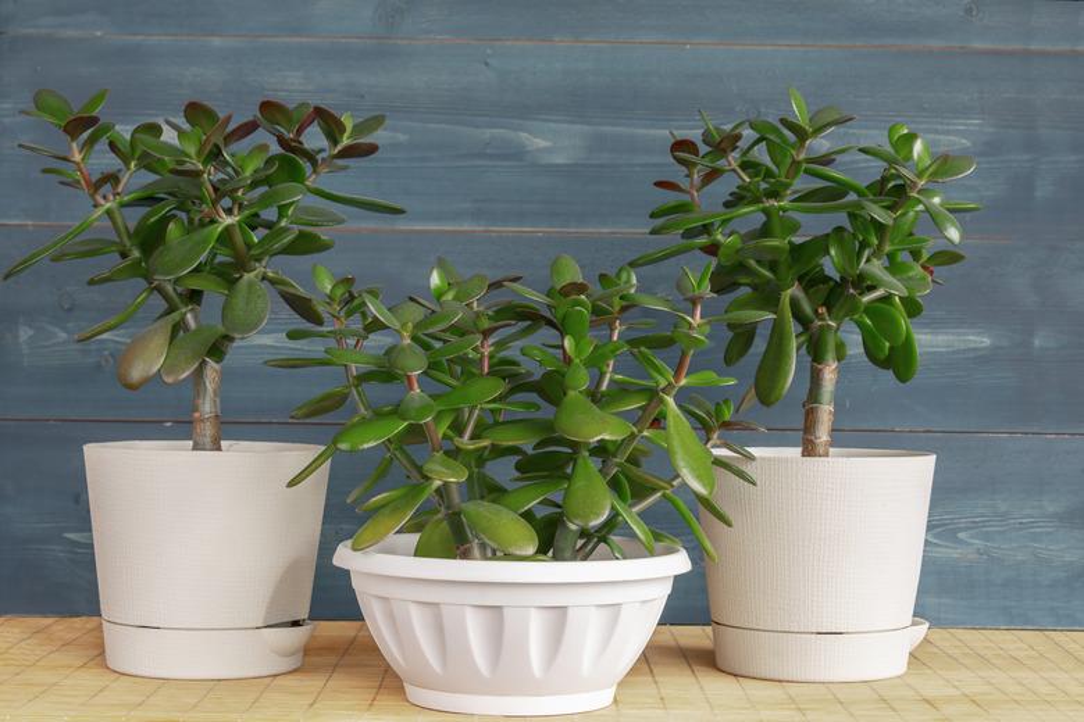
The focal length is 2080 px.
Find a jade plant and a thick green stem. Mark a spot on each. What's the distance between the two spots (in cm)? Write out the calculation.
Jade plant: pixel (521, 410), depth ≈ 139.3 cm
Thick green stem: pixel (633, 443), depth ≈ 136.6 cm
Offset in the image plane ≈ 7.6 cm
Depth offset = 139.3 - 136.6 = 2.7 cm
Distance = √(offset in the image plane² + depth offset²) = √(7.6² + 2.7²) = 8.1 cm
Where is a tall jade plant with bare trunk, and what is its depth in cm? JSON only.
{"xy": [817, 257], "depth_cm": 144.1}
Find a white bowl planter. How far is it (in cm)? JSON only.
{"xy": [509, 624], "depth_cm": 130.6}
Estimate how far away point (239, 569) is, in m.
1.42
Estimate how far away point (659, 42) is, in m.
1.67
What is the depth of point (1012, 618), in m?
1.67
